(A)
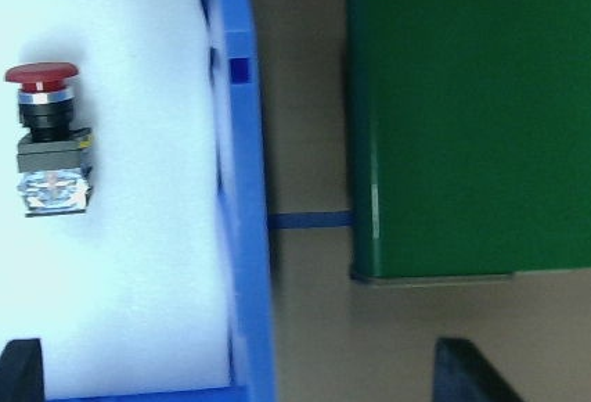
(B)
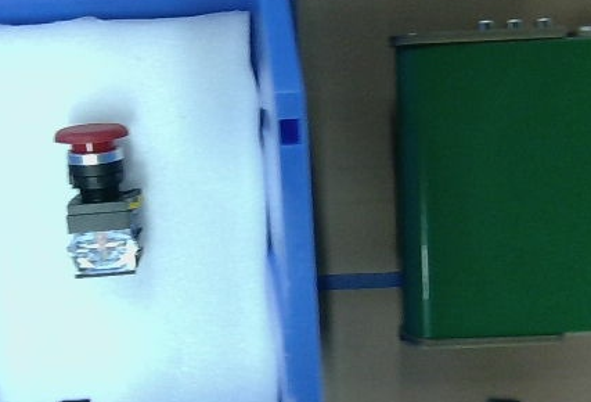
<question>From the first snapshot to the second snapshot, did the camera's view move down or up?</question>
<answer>up</answer>
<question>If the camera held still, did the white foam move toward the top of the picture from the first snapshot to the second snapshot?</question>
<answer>no</answer>
